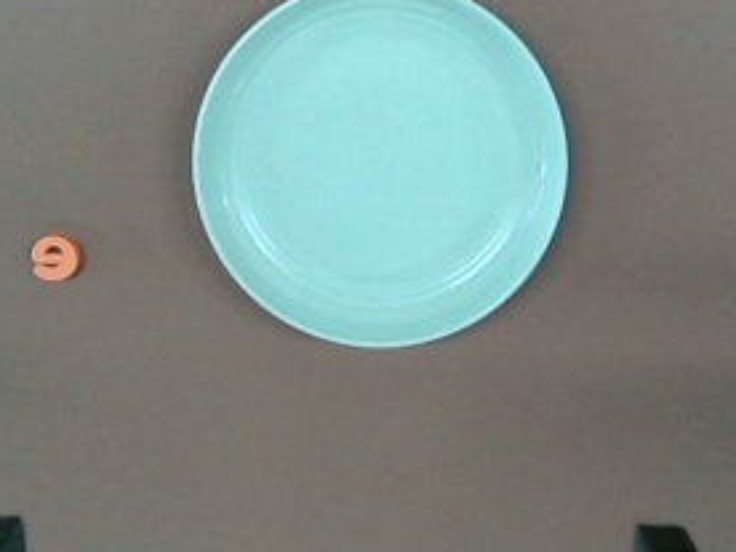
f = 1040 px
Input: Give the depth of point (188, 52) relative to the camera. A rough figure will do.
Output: Approx. 559 mm.
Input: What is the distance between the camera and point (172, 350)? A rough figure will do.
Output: Approx. 603 mm.
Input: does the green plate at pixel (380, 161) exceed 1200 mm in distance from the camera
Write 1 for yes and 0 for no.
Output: 0
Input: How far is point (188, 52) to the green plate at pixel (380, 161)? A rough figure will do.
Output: Approx. 121 mm.
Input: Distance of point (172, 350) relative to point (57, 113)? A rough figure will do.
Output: Approx. 148 mm.
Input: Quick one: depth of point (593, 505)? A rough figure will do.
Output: Approx. 619 mm.
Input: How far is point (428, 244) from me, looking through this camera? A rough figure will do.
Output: Approx. 576 mm.
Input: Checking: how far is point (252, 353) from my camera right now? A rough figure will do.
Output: Approx. 602 mm.
